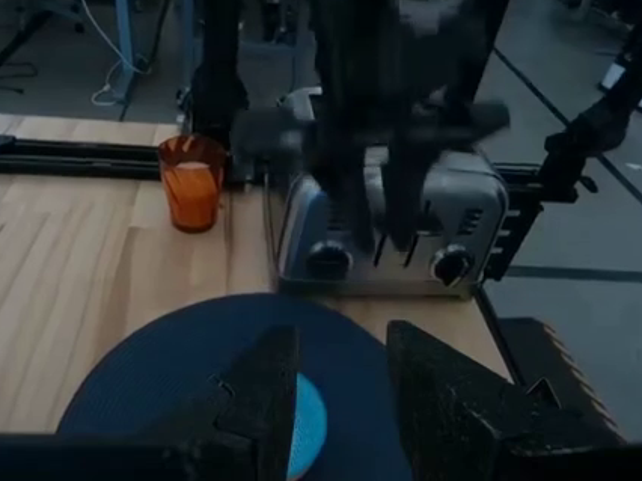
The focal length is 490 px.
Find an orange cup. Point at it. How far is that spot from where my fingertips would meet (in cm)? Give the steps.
Where the fingertips would meet: at (351, 348), depth: about 11.0 cm
Orange cup: at (190, 183), depth: about 64.4 cm
Ahead = object depth - fingertip depth = 64.4 - 11.0 = 53.4 cm
Right of the fingertips: about -16.3 cm
Down from the fingertips: about -12.4 cm
Straight-line distance = sqrt(ahead^2 + right^2 + down^2) = sqrt(53.4^2 + (-16.3)^2 + (-12.4)^2) = 57.2 cm
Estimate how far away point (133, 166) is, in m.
0.784
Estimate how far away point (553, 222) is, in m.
2.404
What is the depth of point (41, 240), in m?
0.648
